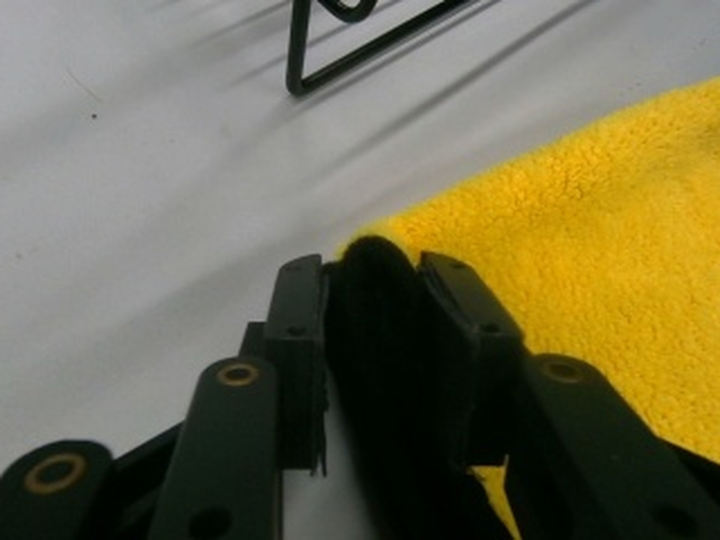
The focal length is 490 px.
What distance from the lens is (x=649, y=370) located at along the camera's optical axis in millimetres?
108

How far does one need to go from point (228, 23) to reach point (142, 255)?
80 mm

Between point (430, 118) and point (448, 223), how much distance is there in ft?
0.18

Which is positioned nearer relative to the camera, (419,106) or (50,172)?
(50,172)

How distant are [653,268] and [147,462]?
0.12 meters

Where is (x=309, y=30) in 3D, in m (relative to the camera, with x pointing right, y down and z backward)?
(-0.016, -0.075, -0.152)

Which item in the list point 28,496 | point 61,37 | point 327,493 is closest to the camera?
point 28,496

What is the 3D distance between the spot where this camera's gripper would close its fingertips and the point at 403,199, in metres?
0.04

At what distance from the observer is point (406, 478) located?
0.08 meters

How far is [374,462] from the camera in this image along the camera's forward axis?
0.09 metres

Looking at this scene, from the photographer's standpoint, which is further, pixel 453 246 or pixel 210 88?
pixel 210 88

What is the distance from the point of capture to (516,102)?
0.16m

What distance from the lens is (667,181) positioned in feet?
0.43

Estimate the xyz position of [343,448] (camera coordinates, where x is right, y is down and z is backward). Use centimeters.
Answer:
(-0.4, 3.6, -9.8)

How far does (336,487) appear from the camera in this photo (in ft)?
0.33

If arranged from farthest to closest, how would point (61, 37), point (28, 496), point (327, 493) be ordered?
point (61, 37), point (327, 493), point (28, 496)

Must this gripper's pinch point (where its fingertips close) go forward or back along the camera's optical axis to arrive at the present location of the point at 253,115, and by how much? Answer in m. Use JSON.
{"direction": "forward", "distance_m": 0.020}

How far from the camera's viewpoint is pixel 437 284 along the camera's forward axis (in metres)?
0.09

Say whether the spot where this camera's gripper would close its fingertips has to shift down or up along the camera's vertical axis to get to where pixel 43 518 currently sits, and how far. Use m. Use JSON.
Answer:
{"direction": "down", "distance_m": 0.018}

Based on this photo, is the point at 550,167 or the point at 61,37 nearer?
the point at 550,167

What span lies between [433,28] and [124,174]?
111mm

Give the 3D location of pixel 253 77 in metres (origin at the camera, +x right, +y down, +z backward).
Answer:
(-0.031, -0.056, -0.139)

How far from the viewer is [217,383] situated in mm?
64

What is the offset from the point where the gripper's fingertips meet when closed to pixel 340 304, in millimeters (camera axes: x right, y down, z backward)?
(-4, -1, 21)

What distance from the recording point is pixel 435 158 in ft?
0.46

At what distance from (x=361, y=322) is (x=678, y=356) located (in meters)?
0.07

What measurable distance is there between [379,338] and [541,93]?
0.12 meters
